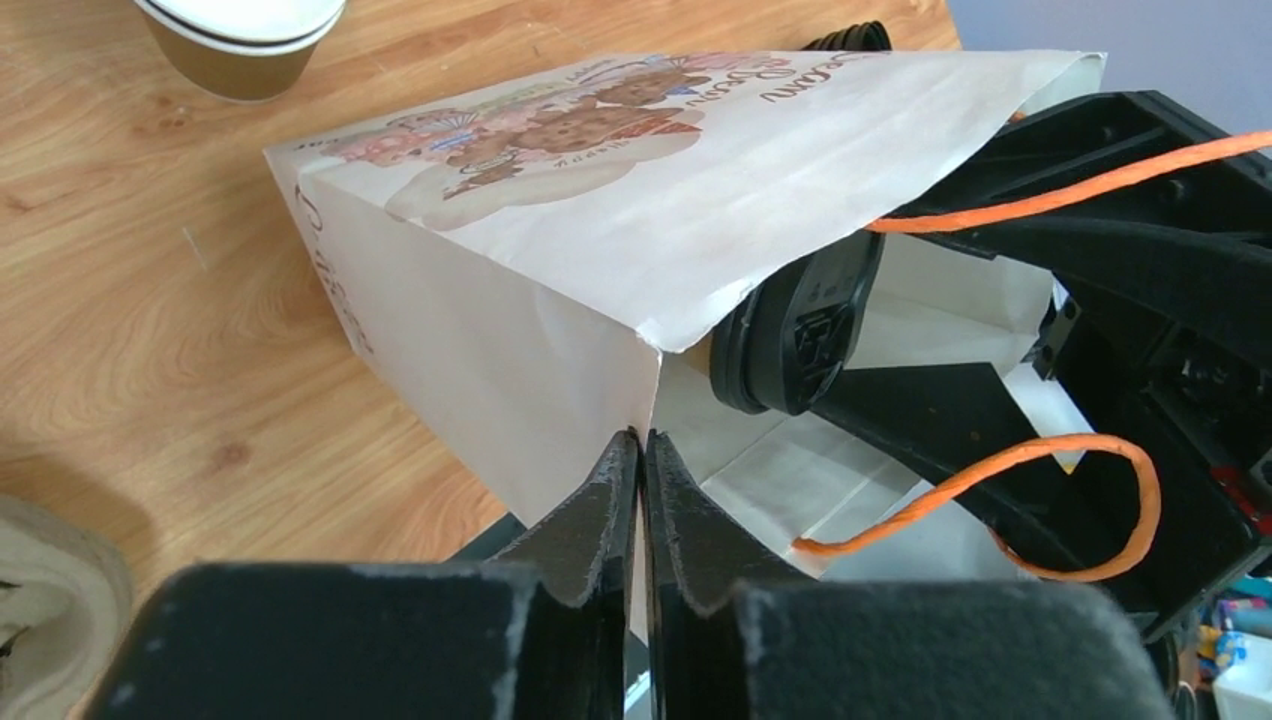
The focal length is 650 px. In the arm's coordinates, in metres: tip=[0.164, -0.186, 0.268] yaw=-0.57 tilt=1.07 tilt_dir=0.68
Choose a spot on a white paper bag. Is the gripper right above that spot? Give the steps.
White paper bag: at (545, 221)
Going straight down, the gripper lands at: (411, 431)
Gap right in the picture ≈ -0.016 m (measured in the arm's xy plane; from this camera angle, the point appears right of the landing spot)
Gap up in the picture ≈ 0.056 m
Picture right, in the arm's axes = (cos(yaw), sin(yaw)) = (cos(-0.57), sin(-0.57)) = (0.842, -0.540)
Picture up, in the arm's axes = (-sin(yaw), cos(yaw)) = (0.540, 0.842)
Move = gap right × picture right + gap up × picture up = -0.016 × (0.842, -0.540) + 0.056 × (0.540, 0.842) = (0.017, 0.056) m
New position = tip + move = (0.164, -0.186) + (0.017, 0.056) = (0.181, -0.130) m
Length of the move = √(0.017² + 0.056²) = 0.059 m
Lined up (within 0.02 m)? 0.059 ≥ 0.02, so no
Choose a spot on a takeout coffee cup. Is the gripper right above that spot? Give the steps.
Takeout coffee cup: at (240, 44)
Going straight down, the gripper lands at: (411, 431)
Gap right in the picture ≈ -0.092 m
Gap up in the picture ≈ 0.150 m
Picture right, in the arm's axes = (cos(yaw), sin(yaw)) = (cos(-0.57), sin(-0.57)) = (0.842, -0.540)
Picture up, in the arm's axes = (-sin(yaw), cos(yaw)) = (0.540, 0.842)
Move = gap right × picture right + gap up × picture up = -0.092 × (0.842, -0.540) + 0.150 × (0.540, 0.842) = (0.004, 0.176) m
New position = tip + move = (0.164, -0.186) + (0.004, 0.176) = (0.168, -0.010) m
Length of the move = √(0.004² + 0.176²) = 0.176 m
Lined up (within 0.02 m)? 0.176 ≥ 0.02, so no
